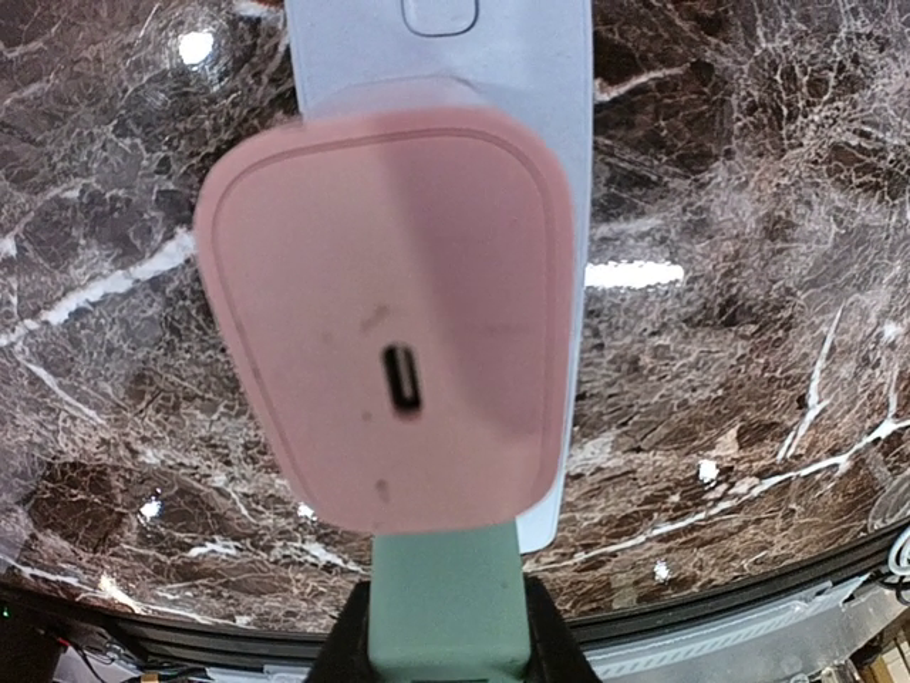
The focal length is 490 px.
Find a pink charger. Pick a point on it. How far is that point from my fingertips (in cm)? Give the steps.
Where the fingertips would meet: pixel (454, 601), depth ≈ 9.2 cm
Pink charger: pixel (387, 252), depth ≈ 3.2 cm
Forward = object depth - fingertip depth = 3.2 - 9.2 = -6.0 cm
Right of the fingertips ≈ -0.6 cm
Down from the fingertips ≈ -6.0 cm
Distance = sqrt(forward^2 + right^2 + down^2) = sqrt((-6.0)^2 + (-0.6)^2 + (-6.0)^2) = 8.5 cm
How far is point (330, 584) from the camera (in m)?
0.19
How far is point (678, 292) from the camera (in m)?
0.12
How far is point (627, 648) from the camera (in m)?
0.25
